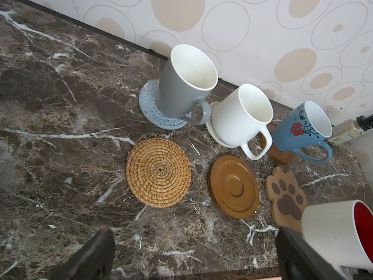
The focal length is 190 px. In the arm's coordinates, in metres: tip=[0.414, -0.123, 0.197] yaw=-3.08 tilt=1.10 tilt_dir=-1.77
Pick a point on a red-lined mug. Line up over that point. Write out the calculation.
Red-lined mug: pixel (336, 234)
Where the gripper would land: (125, 254)
Gap right in the image ≈ 0.268 m
Gap up in the image ≈ 0.021 m
Image right, in the arm's axes = (cos(yaw), sin(yaw)) = (cos(-3.08), sin(-3.08)) = (-0.998, -0.062)
Image up, in the arm's axes = (-sin(yaw), cos(yaw)) = (0.062, -0.998)
Move = gap right × image right + gap up × image up = 0.268 × (-0.998, -0.062) + 0.021 × (0.062, -0.998) = (-0.266, -0.038) m
Target = tip + move = (0.414, -0.123) + (-0.266, -0.038) = (0.148, -0.161) m
Length of the move = √((-0.266)² + (-0.038)²) = 0.269 m
Lined up before moving (within 0.02 m)? 0.269 ≥ 0.02, so no
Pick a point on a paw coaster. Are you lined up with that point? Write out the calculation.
Paw coaster: pixel (286, 194)
Where the gripper would land: (125, 254)
Gap right in the image ≈ 0.310 m
Gap up in the image ≈ 0.104 m
Image right, in the arm's axes = (cos(yaw), sin(yaw)) = (cos(-3.08), sin(-3.08)) = (-0.998, -0.062)
Image up, in the arm's axes = (-sin(yaw), cos(yaw)) = (0.062, -0.998)
Move = gap right × image right + gap up × image up = 0.310 × (-0.998, -0.062) + 0.104 × (0.062, -0.998) = (-0.303, -0.123) m
Target = tip + move = (0.414, -0.123) + (-0.303, -0.123) = (0.111, -0.246) m
Length of the move = √((-0.303)² + (-0.123)²) = 0.327 m
Lined up (within 0.02 m)? 0.327 ≥ 0.02, so no
